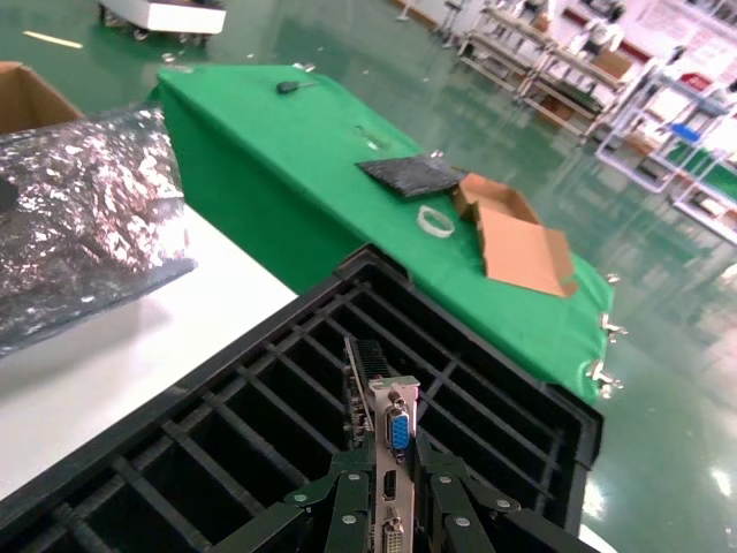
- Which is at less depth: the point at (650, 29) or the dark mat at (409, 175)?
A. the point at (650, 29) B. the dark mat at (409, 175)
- B
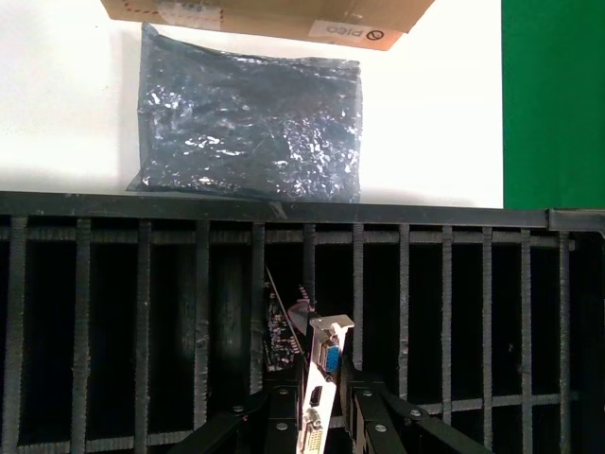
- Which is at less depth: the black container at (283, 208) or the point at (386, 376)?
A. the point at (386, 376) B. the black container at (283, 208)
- B
